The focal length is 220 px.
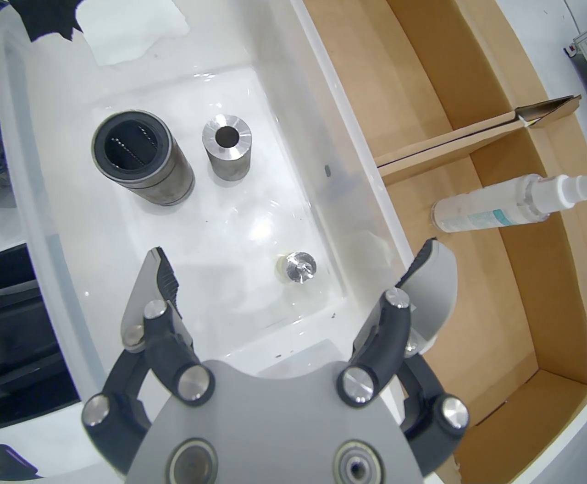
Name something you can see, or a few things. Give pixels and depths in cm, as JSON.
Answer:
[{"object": "dark ribbed bearing sleeve", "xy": [140, 156], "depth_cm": 17.8}, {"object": "steel bushing", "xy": [228, 146], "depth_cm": 18.2}, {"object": "small shiny cap", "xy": [297, 268], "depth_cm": 17.4}]

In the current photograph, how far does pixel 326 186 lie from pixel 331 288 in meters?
0.10

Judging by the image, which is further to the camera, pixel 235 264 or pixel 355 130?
pixel 235 264

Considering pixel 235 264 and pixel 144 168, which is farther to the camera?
pixel 235 264

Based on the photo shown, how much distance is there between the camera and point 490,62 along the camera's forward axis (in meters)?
0.20

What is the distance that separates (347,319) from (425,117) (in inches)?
10.23

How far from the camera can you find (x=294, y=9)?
13.8cm

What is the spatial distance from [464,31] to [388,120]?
122 millimetres

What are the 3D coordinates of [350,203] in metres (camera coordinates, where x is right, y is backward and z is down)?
(0.050, -0.165, -0.022)

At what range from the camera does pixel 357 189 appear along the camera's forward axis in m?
0.15

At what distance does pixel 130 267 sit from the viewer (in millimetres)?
197

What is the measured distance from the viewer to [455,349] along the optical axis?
23.8 centimetres

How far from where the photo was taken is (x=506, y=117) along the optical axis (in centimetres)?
19.7

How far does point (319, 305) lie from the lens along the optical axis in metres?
0.22

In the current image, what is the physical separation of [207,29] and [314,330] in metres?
0.29

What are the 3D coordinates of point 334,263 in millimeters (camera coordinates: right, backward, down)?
(51, -225, 31)

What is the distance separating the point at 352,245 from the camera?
7.36 inches

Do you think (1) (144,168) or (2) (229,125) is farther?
(2) (229,125)
